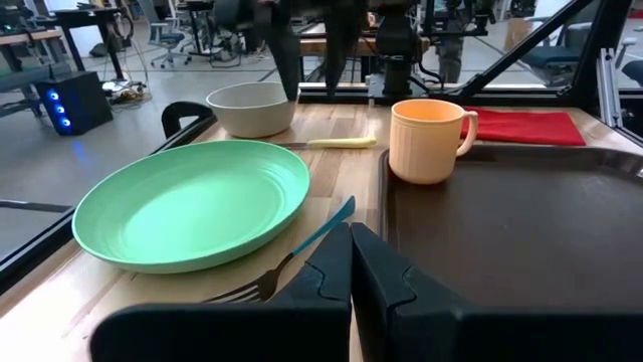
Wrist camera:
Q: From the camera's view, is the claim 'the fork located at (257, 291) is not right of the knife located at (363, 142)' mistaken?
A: no
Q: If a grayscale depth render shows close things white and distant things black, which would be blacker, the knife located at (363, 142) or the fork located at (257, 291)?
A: the knife
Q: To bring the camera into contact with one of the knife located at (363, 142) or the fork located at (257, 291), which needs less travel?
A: the fork
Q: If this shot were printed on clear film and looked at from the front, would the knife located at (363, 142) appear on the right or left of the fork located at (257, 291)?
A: right
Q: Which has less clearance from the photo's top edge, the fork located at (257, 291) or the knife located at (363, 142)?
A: the knife
